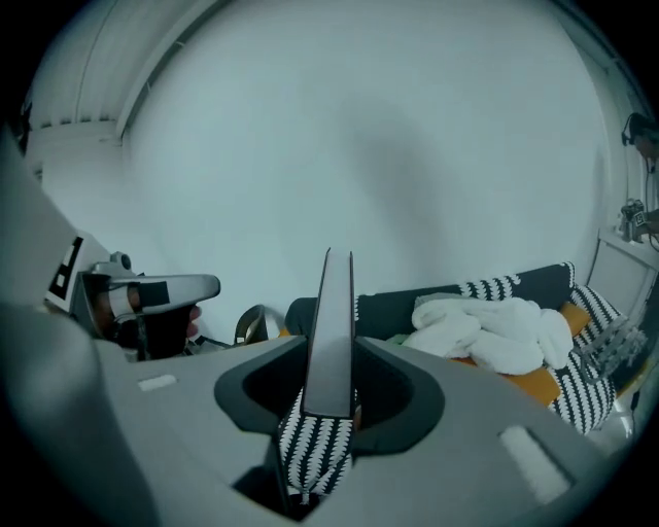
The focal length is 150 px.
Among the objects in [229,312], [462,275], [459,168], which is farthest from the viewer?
[229,312]

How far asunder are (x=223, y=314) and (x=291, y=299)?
694 mm

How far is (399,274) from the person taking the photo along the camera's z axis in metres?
0.57

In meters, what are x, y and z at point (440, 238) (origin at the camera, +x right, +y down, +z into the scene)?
(0.375, -0.084, 0.478)

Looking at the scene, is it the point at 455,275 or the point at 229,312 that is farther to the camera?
the point at 229,312

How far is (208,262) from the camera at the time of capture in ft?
2.76

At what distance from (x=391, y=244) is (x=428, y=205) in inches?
7.21

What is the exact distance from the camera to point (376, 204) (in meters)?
0.49

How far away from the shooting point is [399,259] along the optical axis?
547 mm

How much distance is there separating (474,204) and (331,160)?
0.51m

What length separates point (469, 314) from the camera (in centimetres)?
40.3

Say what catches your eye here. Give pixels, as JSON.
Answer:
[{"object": "book", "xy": [333, 319]}]

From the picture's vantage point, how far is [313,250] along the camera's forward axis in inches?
24.54

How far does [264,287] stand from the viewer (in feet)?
2.54

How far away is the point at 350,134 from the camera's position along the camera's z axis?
424 millimetres

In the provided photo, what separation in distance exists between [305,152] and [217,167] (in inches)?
18.38

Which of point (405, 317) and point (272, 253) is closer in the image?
point (405, 317)

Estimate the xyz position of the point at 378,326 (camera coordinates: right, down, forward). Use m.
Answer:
(0.181, 0.253, 0.575)
